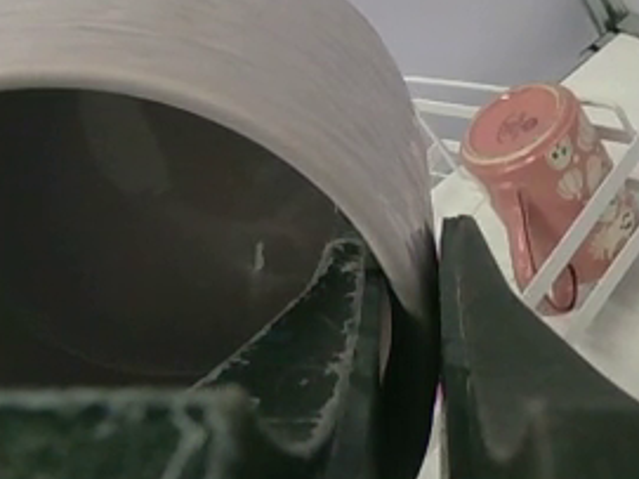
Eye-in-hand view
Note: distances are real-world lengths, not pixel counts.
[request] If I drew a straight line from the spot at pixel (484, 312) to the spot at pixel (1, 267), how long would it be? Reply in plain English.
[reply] They're about 0.117 meters apart.
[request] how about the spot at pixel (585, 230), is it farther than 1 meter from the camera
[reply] nope
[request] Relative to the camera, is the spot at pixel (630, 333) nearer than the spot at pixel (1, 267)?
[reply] nope
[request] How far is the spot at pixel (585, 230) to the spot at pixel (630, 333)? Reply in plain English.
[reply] Somewhere around 0.099 meters.
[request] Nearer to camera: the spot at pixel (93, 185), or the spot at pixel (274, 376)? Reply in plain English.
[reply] The spot at pixel (274, 376), it seems.
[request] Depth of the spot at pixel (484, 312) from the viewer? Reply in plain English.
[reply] The camera is 0.101 meters from the spot at pixel (484, 312).
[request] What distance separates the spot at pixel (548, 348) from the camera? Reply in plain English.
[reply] About 0.091 meters from the camera.
